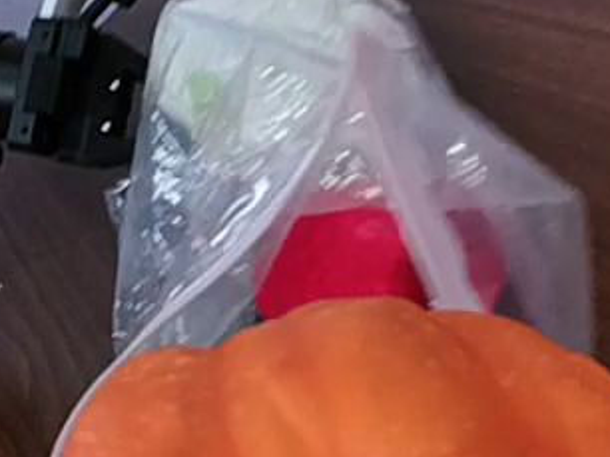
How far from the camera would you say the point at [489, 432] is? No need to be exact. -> Around 7cm.
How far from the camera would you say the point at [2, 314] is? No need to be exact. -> Around 42cm.
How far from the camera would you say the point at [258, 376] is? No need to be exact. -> Around 7cm.
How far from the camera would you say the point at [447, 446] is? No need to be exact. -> Around 6cm.
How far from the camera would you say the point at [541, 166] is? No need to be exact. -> Around 27cm.
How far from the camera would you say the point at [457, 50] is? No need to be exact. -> Around 33cm.
